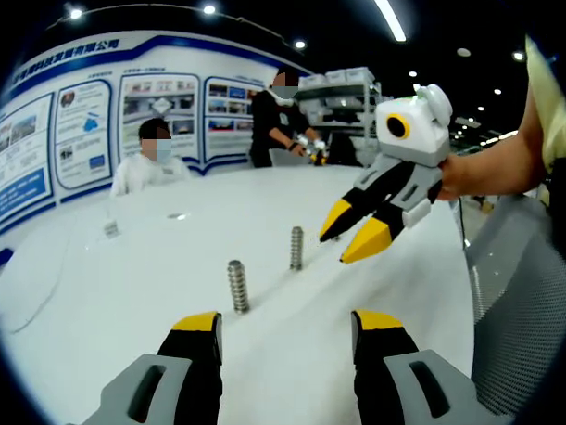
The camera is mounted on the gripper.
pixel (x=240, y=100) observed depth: 2304 mm
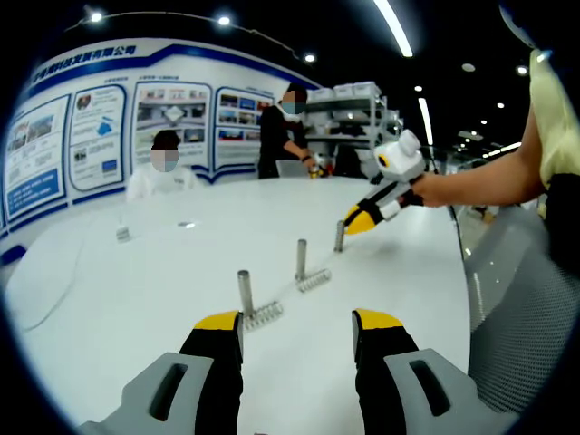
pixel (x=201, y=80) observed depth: 1620 mm
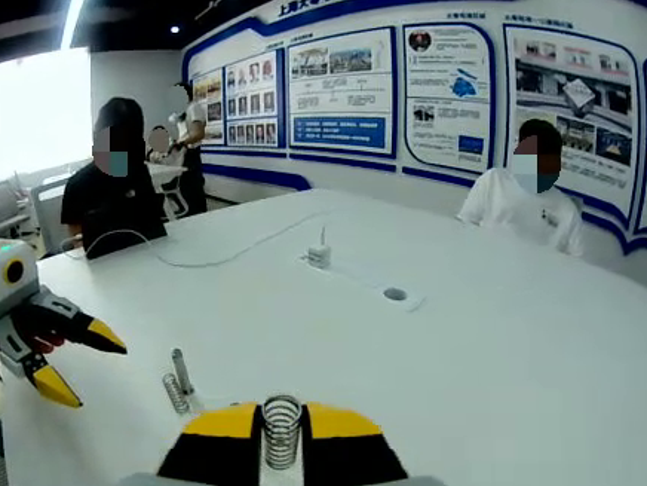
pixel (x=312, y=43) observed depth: 2471 mm
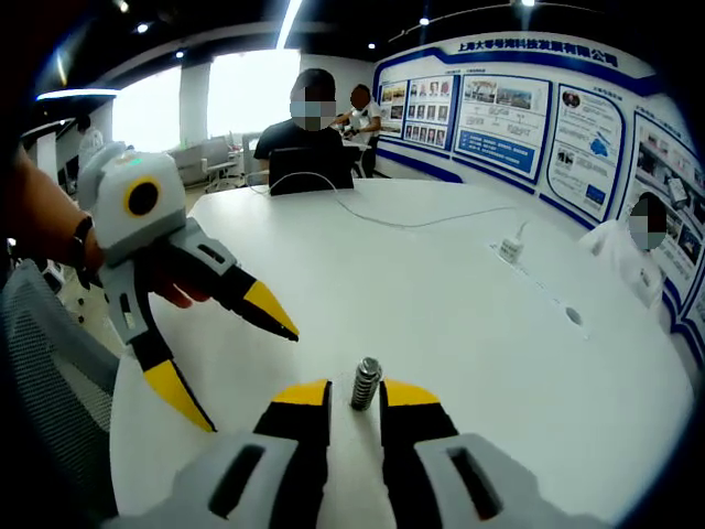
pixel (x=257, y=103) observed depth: 3087 mm
